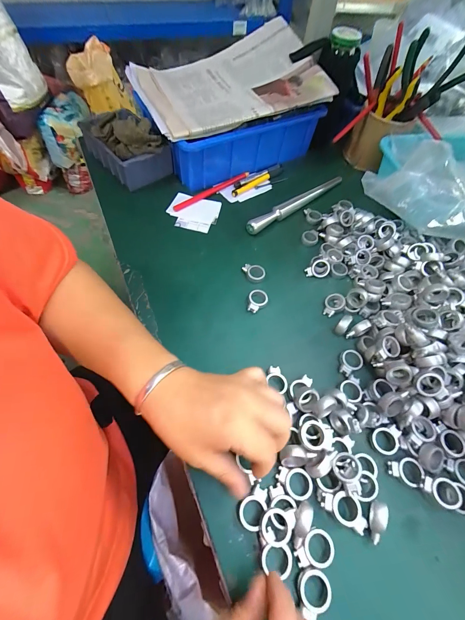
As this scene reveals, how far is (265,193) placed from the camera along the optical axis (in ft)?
1.590

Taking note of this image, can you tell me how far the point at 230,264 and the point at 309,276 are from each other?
11.7cm

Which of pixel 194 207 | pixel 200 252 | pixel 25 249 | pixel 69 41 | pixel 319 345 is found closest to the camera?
pixel 25 249

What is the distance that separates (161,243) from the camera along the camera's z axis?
414 millimetres

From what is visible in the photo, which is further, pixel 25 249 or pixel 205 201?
pixel 205 201

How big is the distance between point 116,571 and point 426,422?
0.373 m

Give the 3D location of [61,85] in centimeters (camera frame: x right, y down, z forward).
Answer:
(-113.9, -149.3, 178.3)

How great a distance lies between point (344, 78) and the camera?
475mm

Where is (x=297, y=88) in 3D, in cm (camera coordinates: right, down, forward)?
(10.4, -35.8, 43.3)

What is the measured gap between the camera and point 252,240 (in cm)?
42.0

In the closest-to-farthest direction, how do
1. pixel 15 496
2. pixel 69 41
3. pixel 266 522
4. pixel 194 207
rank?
pixel 15 496 → pixel 266 522 → pixel 194 207 → pixel 69 41

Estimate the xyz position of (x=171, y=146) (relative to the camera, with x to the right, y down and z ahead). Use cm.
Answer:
(-9.4, -25.0, 41.0)

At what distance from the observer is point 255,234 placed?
0.424 m

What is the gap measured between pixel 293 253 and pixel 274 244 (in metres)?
0.033

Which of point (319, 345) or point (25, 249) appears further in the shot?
point (319, 345)

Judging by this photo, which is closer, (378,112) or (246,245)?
(246,245)

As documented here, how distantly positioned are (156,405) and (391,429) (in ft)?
0.810

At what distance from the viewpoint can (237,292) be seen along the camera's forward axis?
1.222 ft

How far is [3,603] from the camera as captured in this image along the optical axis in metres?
0.144

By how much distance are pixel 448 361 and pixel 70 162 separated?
6.347ft

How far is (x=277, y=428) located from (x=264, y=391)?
0.031 metres

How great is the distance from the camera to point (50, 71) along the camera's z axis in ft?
5.906

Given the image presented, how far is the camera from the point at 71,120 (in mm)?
1423
